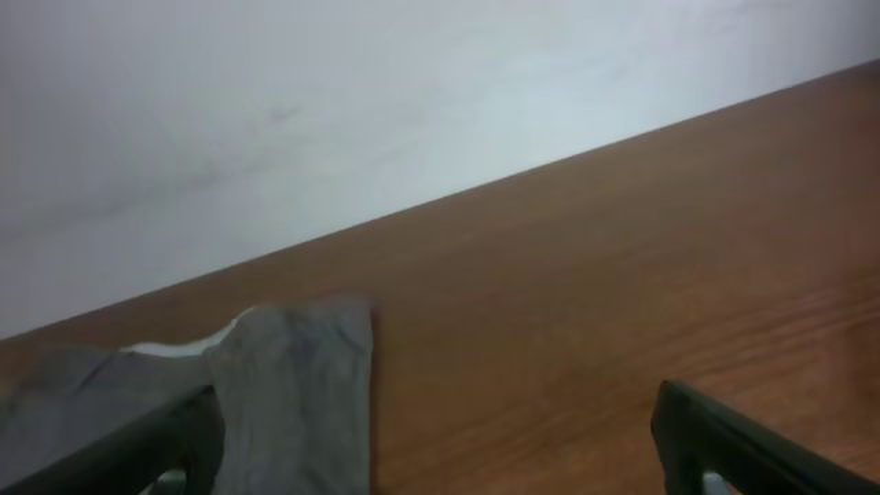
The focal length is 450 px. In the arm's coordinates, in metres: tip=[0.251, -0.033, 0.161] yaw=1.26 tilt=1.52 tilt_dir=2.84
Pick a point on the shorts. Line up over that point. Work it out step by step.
Shorts: pixel (282, 399)
Going straight down, the gripper lands: below the picture
Error right in the picture ≈ -0.135 m
Error up in the picture ≈ 0.137 m
Picture right, in the arm's axes = (cos(yaw), sin(yaw)) = (cos(1.26), sin(1.26)) = (0.306, 0.952)
Picture up, in the arm's axes = (-sin(yaw), cos(yaw)) = (-0.952, 0.306)
Move = error right × picture right + error up × picture up = -0.135 × (0.306, 0.952) + 0.137 × (-0.952, 0.306) = (-0.172, -0.087) m
Target = tip + move = (0.251, -0.033) + (-0.172, -0.087) = (0.079, -0.120) m
Distance to move = √((-0.172)² + (-0.087)²) = 0.193 m
Lined up to begin with (within 0.02 m)? 0.193 ≥ 0.02, so no
